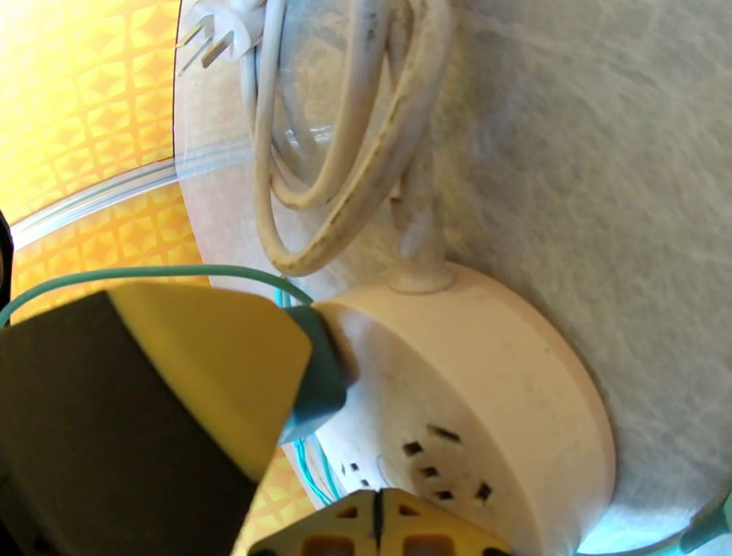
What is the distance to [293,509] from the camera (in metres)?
0.525

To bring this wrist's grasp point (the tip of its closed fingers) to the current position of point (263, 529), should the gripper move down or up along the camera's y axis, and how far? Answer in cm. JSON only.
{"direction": "down", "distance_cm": 30.8}

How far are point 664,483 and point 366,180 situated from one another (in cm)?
8.6

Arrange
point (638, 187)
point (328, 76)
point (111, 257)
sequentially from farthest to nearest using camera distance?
point (111, 257) → point (328, 76) → point (638, 187)

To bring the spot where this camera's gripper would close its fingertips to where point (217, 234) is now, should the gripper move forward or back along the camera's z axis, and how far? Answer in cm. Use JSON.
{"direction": "forward", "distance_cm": 25.4}

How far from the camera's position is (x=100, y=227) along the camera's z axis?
20.14 inches

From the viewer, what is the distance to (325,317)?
0.084 m

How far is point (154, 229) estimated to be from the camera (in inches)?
21.81

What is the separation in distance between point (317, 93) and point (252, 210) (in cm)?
11.9

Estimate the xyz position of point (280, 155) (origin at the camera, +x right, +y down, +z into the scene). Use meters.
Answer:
(-0.041, -0.060, 0.148)

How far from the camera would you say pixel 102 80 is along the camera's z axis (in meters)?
0.314

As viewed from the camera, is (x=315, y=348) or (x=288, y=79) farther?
(x=288, y=79)

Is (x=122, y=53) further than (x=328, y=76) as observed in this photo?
Yes

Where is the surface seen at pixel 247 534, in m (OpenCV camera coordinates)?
(-0.204, 0.363, 0.483)

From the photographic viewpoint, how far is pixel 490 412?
57 millimetres

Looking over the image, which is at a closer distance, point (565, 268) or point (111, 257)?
point (565, 268)

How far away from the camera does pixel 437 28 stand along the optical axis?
0.174 ft

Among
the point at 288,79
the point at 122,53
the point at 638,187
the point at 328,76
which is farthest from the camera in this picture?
the point at 122,53

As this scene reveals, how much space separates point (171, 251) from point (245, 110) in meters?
0.481

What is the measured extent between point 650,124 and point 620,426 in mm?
57

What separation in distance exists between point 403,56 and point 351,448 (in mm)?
96

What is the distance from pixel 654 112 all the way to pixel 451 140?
0.045 metres

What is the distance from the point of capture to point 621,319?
58 millimetres

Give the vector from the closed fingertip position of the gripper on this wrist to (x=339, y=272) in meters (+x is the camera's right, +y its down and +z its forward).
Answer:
(-0.017, -0.059, 0.056)

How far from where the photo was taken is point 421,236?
2.84 inches

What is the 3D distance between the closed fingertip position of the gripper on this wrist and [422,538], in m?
0.025

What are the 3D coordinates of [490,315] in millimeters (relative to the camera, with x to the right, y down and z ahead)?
(20, 3, 69)
